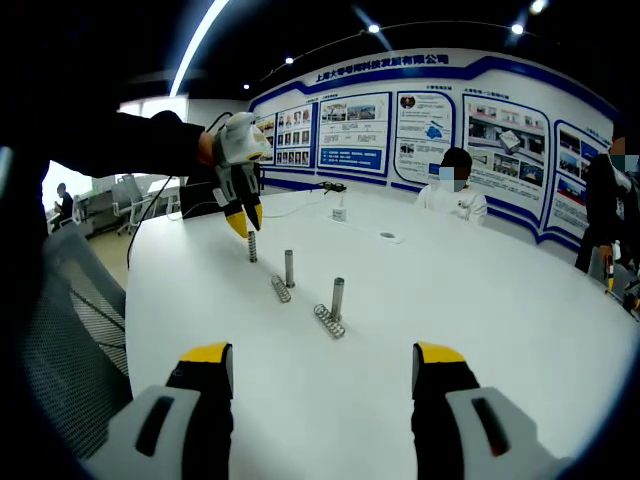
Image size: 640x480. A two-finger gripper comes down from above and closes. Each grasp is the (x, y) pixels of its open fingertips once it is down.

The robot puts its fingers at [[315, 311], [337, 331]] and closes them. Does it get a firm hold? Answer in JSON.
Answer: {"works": false, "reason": "misses"}

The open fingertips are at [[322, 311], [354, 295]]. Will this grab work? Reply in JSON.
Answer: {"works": true}

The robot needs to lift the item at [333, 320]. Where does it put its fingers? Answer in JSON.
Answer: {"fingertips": [[322, 295], [342, 313]]}

